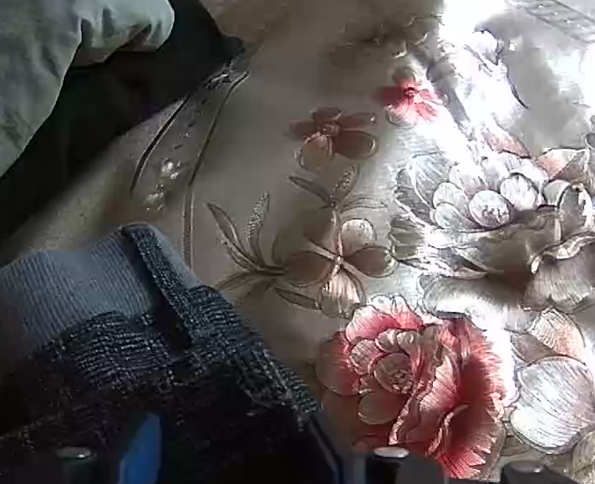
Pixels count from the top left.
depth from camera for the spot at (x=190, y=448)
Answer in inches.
5.6
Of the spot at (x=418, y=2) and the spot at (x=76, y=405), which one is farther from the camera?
spot at (x=418, y=2)
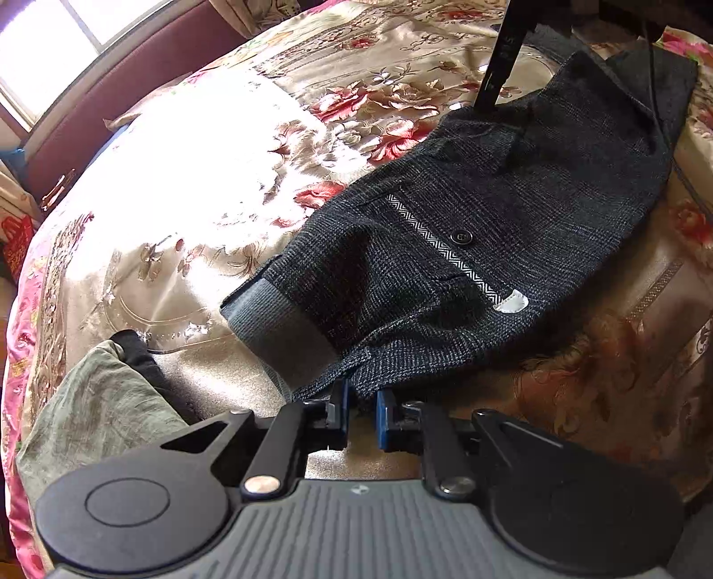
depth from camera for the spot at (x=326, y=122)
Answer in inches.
15.0
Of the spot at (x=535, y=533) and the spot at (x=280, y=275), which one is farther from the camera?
spot at (x=280, y=275)
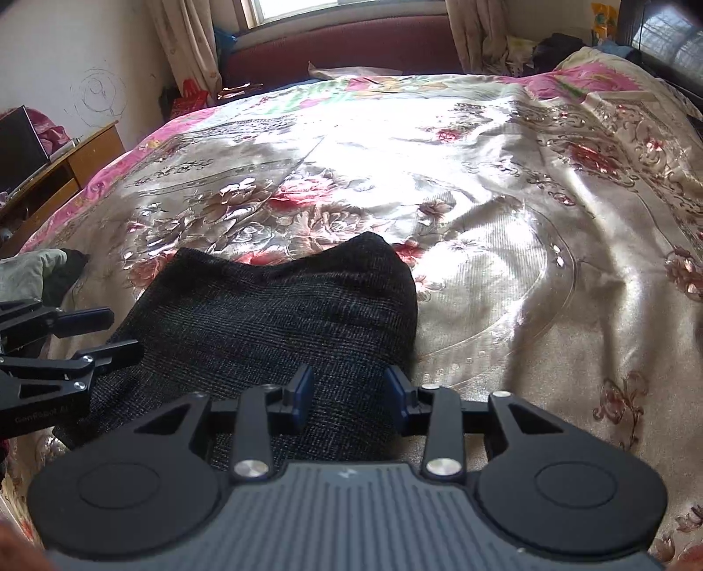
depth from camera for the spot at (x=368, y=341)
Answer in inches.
7.6
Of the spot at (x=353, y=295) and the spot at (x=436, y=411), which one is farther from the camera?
spot at (x=353, y=295)
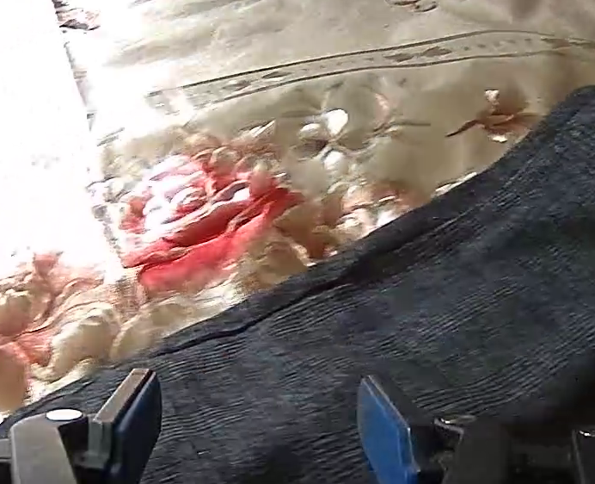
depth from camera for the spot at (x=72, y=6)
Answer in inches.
20.0
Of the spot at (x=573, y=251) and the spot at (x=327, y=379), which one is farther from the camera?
spot at (x=573, y=251)
